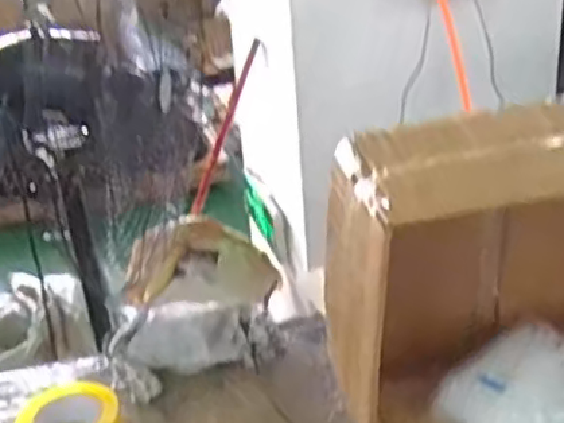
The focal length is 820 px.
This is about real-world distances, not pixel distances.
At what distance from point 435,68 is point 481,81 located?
0.314 ft

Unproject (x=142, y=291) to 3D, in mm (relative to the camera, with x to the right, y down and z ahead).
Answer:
(-336, 192, 1959)

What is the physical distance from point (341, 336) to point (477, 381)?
0.561 feet

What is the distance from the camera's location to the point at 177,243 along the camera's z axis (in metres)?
2.06

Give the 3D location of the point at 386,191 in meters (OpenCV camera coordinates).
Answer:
(0.100, -0.019, 0.781)

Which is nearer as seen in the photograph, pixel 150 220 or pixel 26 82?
pixel 26 82

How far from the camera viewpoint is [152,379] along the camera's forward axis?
105.7 centimetres

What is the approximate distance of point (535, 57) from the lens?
177.2cm

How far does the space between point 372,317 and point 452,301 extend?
0.22 m

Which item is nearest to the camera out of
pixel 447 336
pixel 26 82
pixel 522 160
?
pixel 522 160

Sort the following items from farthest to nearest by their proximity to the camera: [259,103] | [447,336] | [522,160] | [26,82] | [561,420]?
[259,103]
[26,82]
[447,336]
[561,420]
[522,160]

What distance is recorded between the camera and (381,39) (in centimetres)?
164.3

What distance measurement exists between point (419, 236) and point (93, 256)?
2.274 feet

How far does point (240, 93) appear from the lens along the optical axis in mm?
2020

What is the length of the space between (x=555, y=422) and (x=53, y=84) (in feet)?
2.85

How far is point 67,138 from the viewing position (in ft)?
4.38

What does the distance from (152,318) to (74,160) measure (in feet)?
1.27

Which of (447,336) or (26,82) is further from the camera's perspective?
(26,82)

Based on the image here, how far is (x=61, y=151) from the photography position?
1.36 m

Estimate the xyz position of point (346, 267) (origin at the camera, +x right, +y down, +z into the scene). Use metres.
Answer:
(0.070, 0.061, 0.884)

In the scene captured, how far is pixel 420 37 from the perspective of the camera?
1629mm

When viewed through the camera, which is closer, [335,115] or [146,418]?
[146,418]

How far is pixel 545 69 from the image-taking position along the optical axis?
1.79 meters
